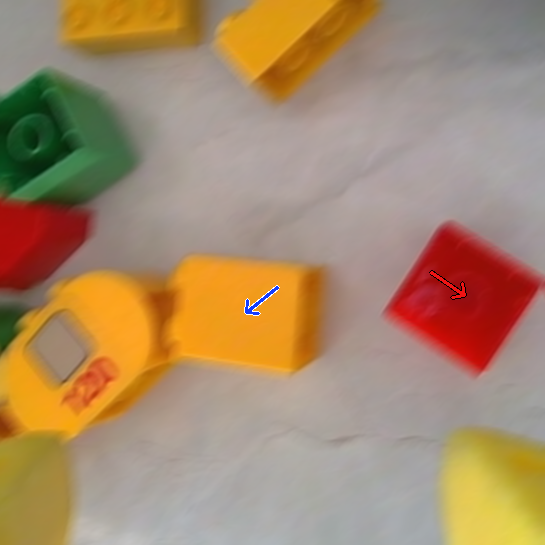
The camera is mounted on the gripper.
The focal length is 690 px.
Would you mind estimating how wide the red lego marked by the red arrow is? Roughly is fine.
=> About 31 mm
